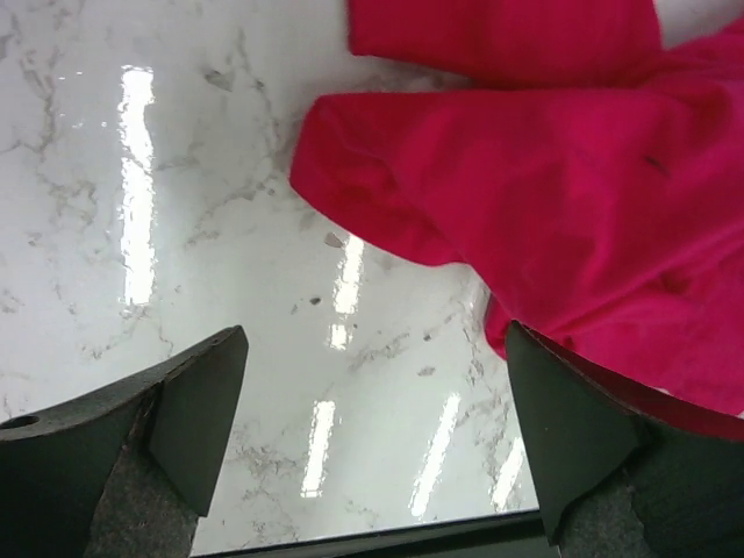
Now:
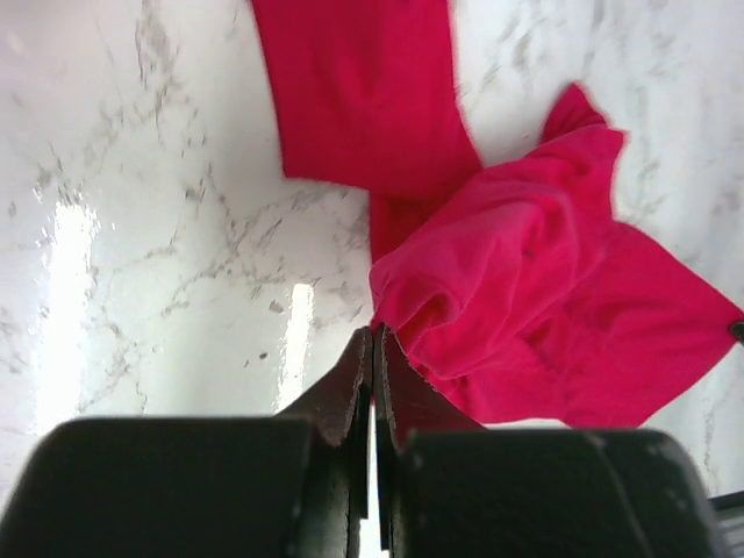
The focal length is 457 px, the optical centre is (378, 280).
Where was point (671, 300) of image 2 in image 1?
out of view
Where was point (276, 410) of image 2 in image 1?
[328, 366]
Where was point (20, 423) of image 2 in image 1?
[27, 368]
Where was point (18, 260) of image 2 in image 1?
out of view
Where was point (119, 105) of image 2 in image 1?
out of view
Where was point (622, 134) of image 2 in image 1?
out of view
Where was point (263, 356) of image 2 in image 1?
[315, 301]
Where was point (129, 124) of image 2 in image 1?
out of view
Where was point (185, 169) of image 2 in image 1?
[204, 37]
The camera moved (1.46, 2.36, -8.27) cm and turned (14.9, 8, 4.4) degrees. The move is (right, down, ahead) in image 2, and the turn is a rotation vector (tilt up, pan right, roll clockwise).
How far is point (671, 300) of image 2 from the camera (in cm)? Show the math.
In image 1: out of view, so can't triangulate
Estimated depth ~ 41.2 cm
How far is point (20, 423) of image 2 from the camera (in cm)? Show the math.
In image 1: (27, 368)
Lens distortion: small
Corrected for the turn = (27, 368) rotated by (-14.9, -8, -4.4) degrees = (-121, 562)
Disparity in x = -121 - 20 = -141 px
Pixels from centre = -121 - 378 = -499 px
Depth = (focal length * move right - pixels from centre * move ahead) / disparity = (457 * 1.46 - (-499) * (-8.27)) / (-141) = (667.22 - 4126.73) / (-141) = -3459.51 / (-141) = 24.5 cm
